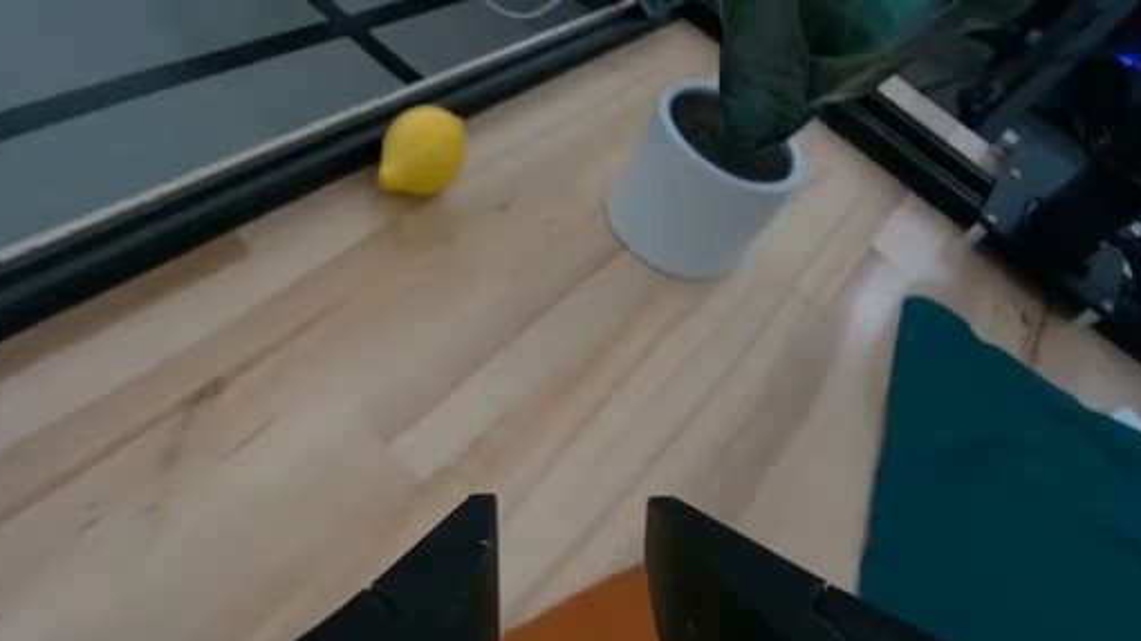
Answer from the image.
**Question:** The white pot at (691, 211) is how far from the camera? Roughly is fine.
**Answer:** 0.41 metres

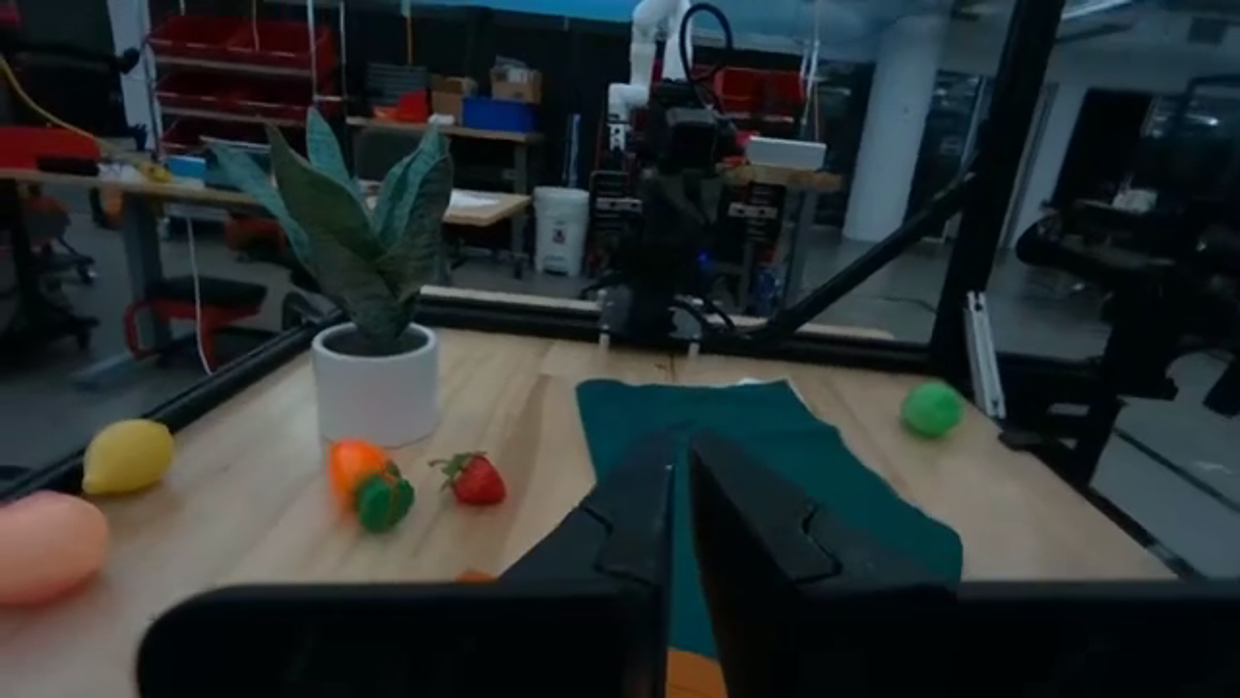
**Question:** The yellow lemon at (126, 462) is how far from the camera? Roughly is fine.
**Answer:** 0.39 metres

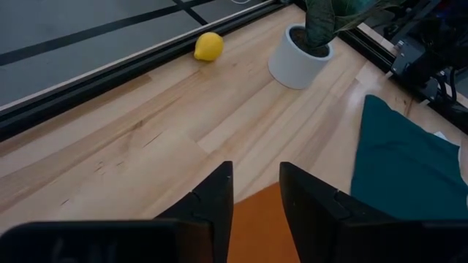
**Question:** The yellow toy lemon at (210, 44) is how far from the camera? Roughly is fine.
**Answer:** 0.39 metres

